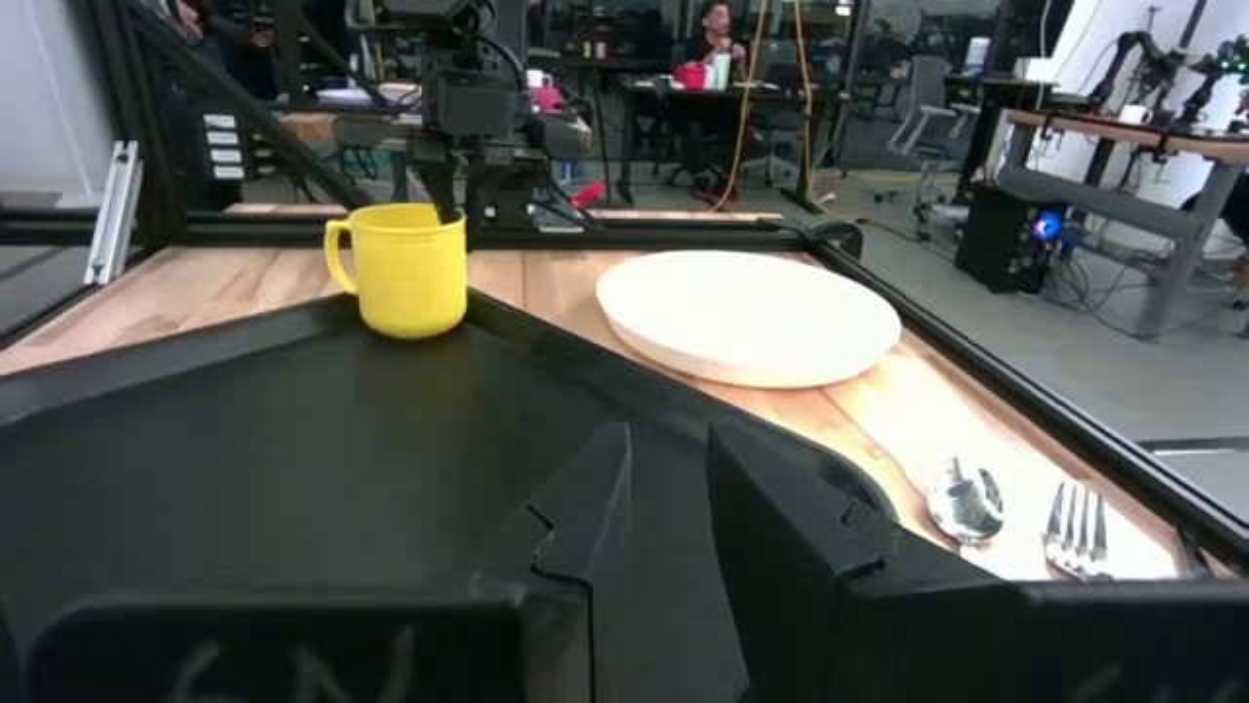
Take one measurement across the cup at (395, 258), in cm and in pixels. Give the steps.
True size ≈ 10.8 cm
Edges: (395, 204), (395, 336)
Size in the image = 336 - 204 = 132 px
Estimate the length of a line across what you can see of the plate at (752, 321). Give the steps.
True size ≈ 24.9 cm
Edges: (599, 303), (898, 336)
Size in the image = √((898 - 599)² + (336 - 303)²) = 301 px
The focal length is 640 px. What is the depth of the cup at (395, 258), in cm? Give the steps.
Depth = focal length × true size / size in the image = 640 × 10.8 / 132 = 52.4 cm
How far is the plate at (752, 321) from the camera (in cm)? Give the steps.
Depth = focal length × true size / size in the image = 640 × 24.9 / 301 = 52.9 cm
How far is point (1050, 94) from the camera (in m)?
3.34
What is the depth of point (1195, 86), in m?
2.81
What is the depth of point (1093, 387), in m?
2.28
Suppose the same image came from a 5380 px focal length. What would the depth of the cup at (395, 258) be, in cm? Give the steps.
Depth = focal length × true size / size in the image = 5380 × 10.8 / 132 = 440.2 cm
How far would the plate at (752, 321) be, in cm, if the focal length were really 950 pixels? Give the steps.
Depth = focal length × true size / size in the image = 950 × 24.9 / 301 = 78.6 cm
